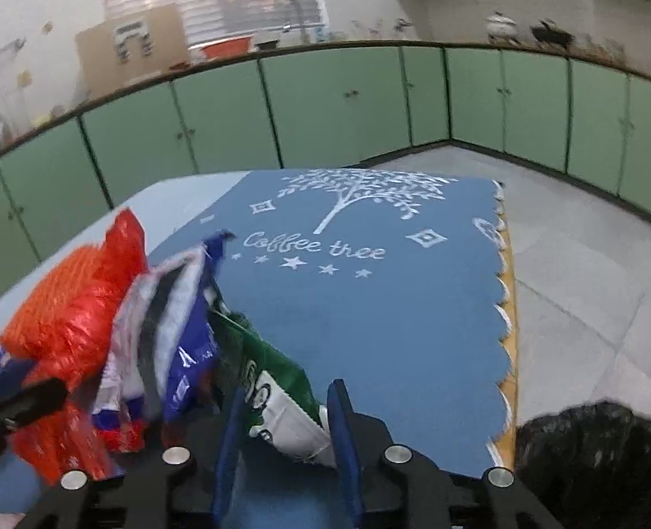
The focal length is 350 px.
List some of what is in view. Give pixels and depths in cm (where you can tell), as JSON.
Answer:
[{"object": "green-and-white wrapper", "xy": [280, 396], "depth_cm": 11.6}, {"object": "black bag", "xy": [612, 487]}]

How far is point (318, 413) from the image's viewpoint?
121mm

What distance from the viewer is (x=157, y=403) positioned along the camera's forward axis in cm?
11.8

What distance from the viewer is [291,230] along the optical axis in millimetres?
318

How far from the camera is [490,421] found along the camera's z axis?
143 millimetres

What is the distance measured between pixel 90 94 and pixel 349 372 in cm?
183.3

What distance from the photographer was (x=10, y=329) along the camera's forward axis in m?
0.174

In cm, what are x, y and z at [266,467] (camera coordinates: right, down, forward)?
(-2.5, 9.0, 13.4)

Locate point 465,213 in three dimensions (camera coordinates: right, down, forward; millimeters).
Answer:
(131, -49, 305)

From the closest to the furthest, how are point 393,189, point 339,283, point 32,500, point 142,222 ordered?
point 32,500 < point 339,283 < point 393,189 < point 142,222

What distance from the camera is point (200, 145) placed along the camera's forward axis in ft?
4.942

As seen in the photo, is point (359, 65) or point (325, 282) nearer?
point (325, 282)

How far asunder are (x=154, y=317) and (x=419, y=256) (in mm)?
191

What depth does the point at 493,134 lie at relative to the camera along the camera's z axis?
6.645ft

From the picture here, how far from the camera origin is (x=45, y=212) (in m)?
1.187

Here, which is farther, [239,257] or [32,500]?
[239,257]

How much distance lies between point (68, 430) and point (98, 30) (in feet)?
6.183

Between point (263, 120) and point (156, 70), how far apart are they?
0.628 m
